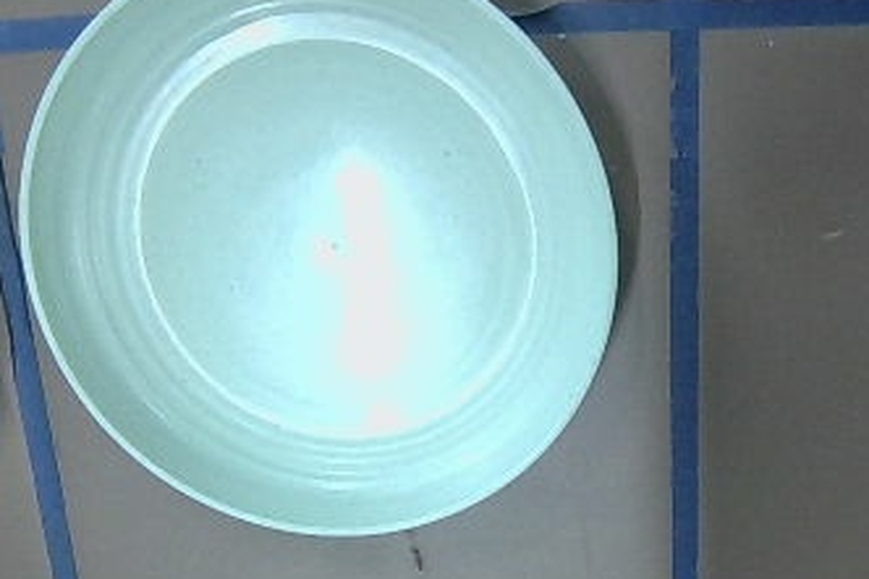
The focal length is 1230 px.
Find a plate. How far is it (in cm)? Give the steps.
Pixel: (315, 216)
Edges: (22, 234), (613, 234)
Apparent size = 613 - 22 = 591 px
True size ≈ 19.4 cm
Distance from the camera = focal length × true size / apparent size = 1230 × 19.4 / 591 = 40.4 cm
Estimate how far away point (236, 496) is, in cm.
43.0
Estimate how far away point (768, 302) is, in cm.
42.9
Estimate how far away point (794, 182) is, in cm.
41.5
